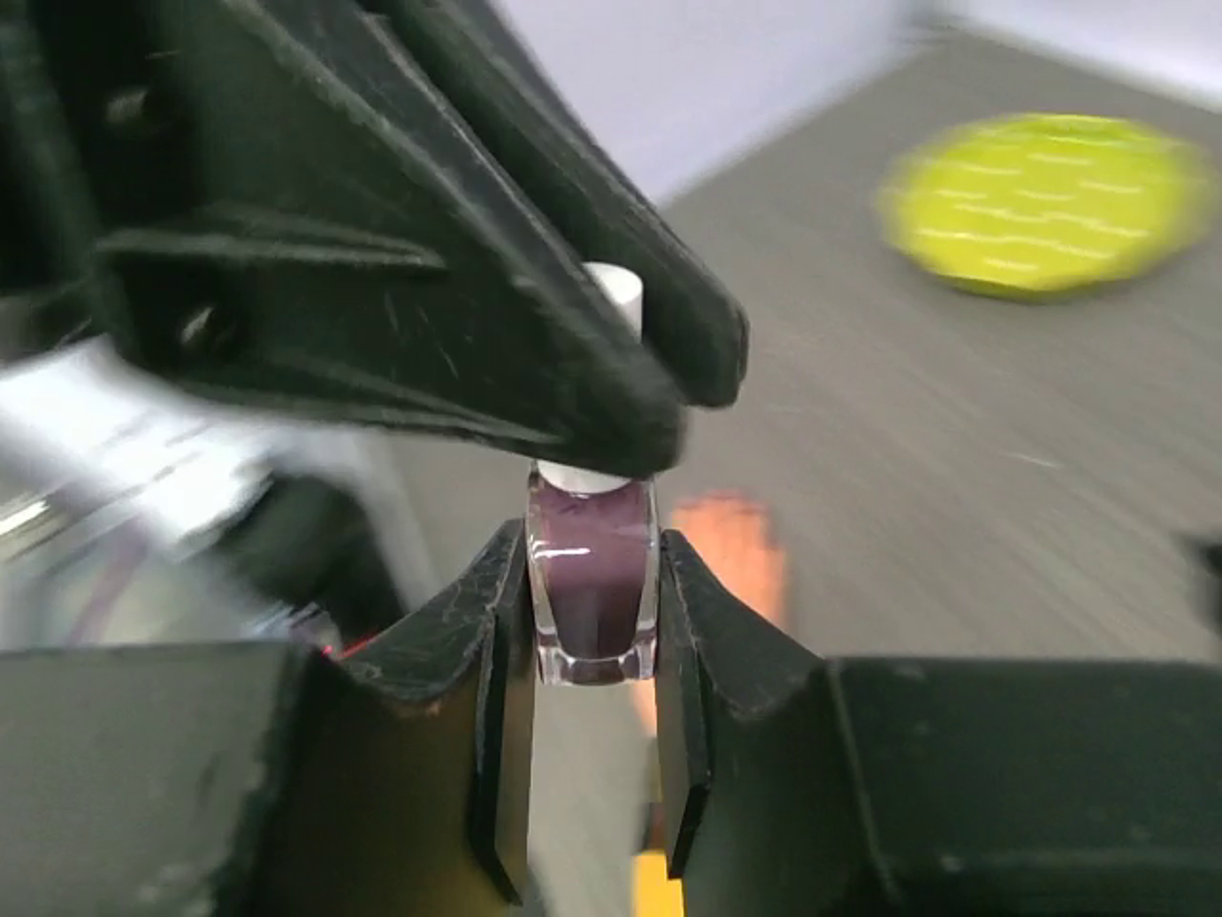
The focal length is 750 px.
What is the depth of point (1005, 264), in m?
0.53
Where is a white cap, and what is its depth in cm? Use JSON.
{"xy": [621, 285], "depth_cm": 10.2}
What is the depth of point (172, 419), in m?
0.42
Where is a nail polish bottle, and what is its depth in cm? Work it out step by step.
Location: (592, 524)
Endpoints: (529, 572), (657, 572)
Size in pixels = 657 − 529 = 128 px
Real size ≈ 1.9 cm
Distance = focal length × real size / size in pixels = 750 × 1.9 / 128 = 11.1 cm
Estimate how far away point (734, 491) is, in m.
0.51
